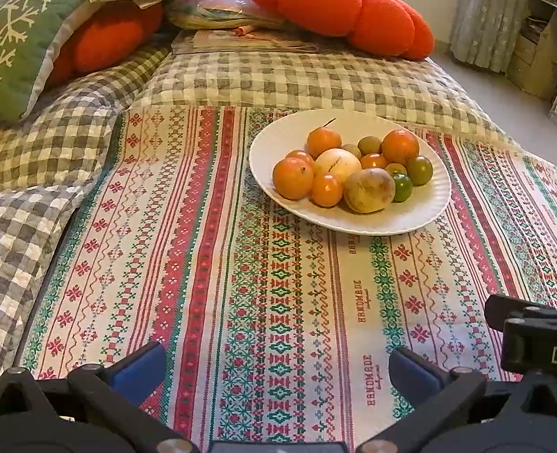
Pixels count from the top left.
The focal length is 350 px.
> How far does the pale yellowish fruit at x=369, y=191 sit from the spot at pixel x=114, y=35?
About 495 millimeters
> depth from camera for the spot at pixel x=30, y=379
About 70 millimeters
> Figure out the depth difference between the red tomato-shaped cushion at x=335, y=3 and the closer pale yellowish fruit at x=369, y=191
About 149 millimeters
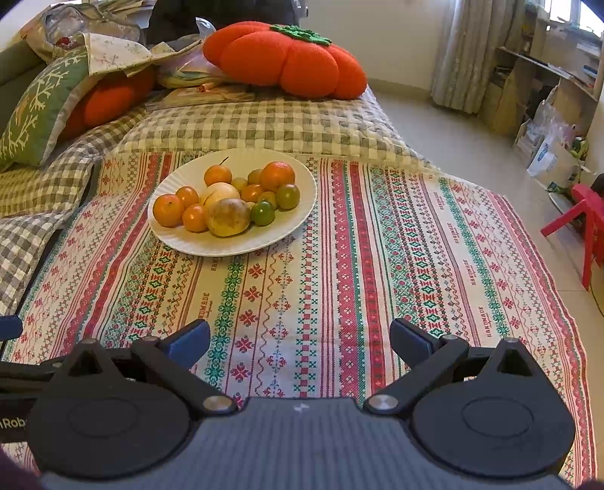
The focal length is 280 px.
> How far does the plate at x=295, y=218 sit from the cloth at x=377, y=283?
About 117 millimeters
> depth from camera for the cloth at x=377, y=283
About 305 millimeters
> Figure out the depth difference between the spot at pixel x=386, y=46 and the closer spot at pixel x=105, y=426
About 1604 millimeters
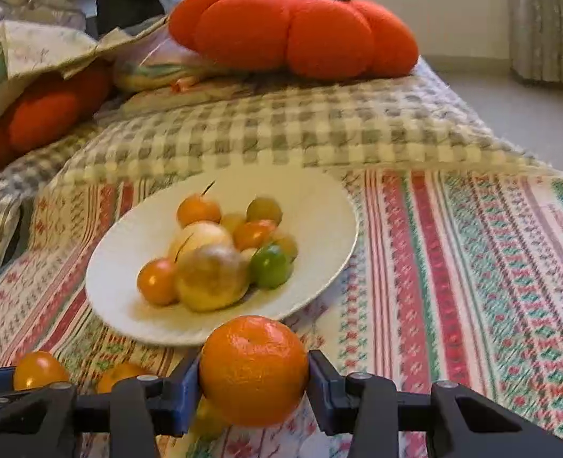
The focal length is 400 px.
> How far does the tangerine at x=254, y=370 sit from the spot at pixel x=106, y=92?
About 695 millimeters
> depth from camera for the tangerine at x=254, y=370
About 114 millimeters
